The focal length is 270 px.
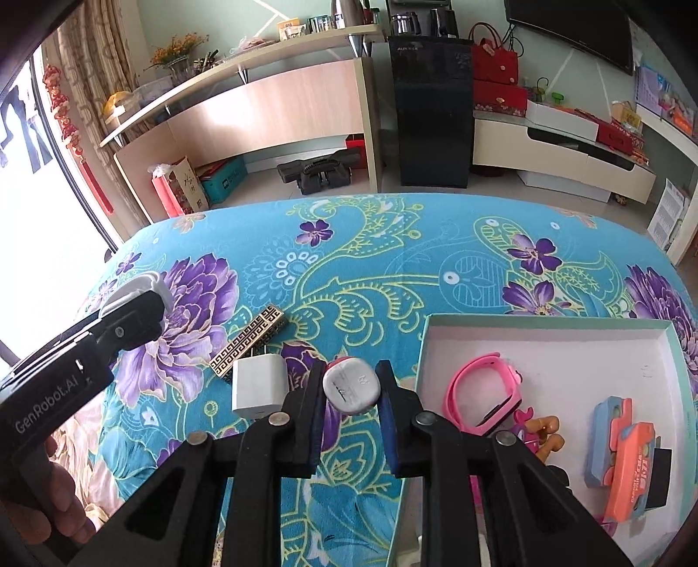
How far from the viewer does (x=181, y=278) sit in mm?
301

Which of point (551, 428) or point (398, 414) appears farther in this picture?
point (551, 428)

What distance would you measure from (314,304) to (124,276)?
14.51 inches

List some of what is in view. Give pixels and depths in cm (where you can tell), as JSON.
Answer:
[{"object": "white charger", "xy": [260, 386], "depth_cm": 17.7}, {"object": "pink watch", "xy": [481, 395], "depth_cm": 16.5}, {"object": "white box", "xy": [654, 371]}]

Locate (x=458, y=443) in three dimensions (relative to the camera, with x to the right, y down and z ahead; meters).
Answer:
(0.031, 0.040, 0.062)

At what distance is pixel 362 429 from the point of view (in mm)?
170

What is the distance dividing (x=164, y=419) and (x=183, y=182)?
134.6cm

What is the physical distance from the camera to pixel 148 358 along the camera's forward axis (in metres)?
0.229

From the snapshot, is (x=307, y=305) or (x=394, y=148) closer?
(x=307, y=305)

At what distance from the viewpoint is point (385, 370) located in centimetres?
10.2

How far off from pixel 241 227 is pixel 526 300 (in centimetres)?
35.6

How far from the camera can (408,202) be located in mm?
308

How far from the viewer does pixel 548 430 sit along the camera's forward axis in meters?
0.117

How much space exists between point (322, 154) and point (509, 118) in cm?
106.6

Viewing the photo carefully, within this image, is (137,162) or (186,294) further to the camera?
(137,162)

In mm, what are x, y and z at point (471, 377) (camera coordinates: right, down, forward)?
(91, 56, 175)

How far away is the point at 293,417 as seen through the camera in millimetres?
79

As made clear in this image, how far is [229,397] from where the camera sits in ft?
0.648
